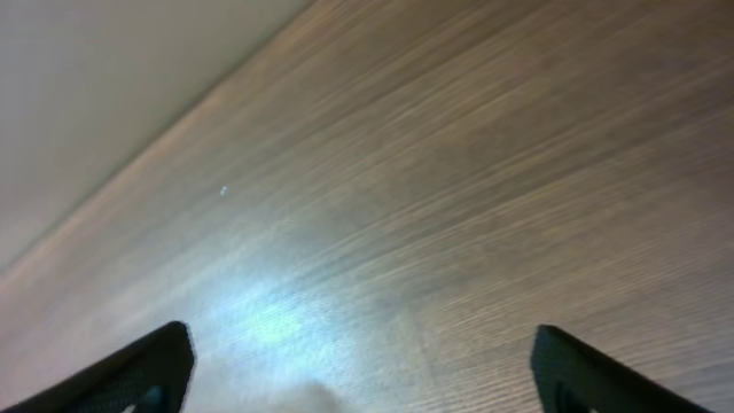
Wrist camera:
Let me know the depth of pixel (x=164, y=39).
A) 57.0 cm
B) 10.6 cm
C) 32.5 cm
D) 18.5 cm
C
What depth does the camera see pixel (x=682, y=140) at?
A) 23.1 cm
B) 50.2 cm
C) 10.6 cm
A
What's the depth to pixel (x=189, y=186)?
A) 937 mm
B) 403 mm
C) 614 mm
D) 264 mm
B
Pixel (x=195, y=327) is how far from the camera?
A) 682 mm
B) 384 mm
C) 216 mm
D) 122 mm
B
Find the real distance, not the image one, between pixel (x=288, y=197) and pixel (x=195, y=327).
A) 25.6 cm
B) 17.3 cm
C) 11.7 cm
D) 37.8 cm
B
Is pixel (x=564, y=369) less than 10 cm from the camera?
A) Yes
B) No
A
